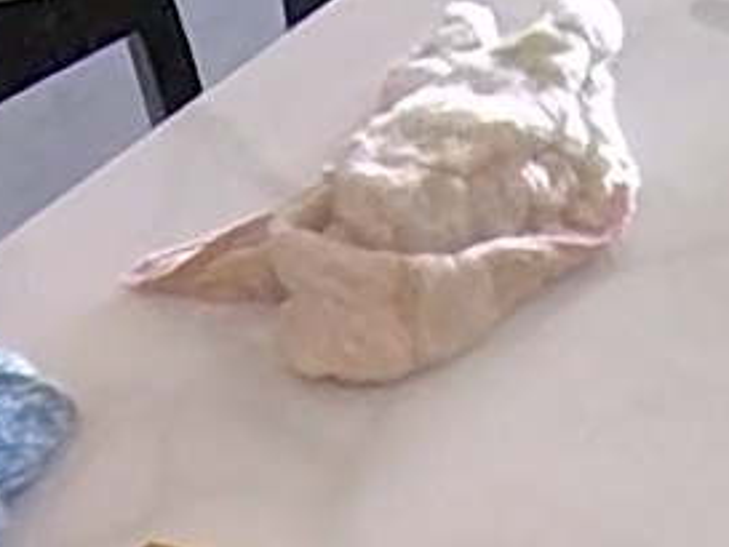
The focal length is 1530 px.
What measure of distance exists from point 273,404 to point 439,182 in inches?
3.28

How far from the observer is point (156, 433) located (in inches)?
17.73

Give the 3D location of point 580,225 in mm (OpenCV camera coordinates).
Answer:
(69, -15, 492)

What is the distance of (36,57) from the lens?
33.44 inches

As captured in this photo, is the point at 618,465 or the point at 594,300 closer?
the point at 618,465

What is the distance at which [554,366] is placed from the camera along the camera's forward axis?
1.462ft

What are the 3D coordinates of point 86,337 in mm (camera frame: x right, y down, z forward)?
(-88, 20, 487)

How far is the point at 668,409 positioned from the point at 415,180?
10.2 cm

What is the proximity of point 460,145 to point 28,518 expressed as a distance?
0.559 ft

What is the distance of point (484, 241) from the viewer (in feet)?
1.526

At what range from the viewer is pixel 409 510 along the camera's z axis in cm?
41.5

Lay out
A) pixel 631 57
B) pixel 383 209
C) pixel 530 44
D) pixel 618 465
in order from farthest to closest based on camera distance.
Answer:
pixel 631 57 > pixel 530 44 > pixel 383 209 > pixel 618 465

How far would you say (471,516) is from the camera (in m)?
0.409

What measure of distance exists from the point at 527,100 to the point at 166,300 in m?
0.133

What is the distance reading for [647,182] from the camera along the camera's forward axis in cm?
50.9

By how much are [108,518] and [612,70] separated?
0.840ft

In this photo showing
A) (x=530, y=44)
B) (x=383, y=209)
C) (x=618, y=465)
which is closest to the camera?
(x=618, y=465)

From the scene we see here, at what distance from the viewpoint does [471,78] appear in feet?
1.669

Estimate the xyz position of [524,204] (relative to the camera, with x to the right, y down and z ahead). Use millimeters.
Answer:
(51, -22, 484)

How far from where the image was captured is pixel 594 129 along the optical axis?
512mm

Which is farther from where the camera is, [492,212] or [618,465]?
[492,212]

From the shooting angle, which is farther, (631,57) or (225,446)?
(631,57)
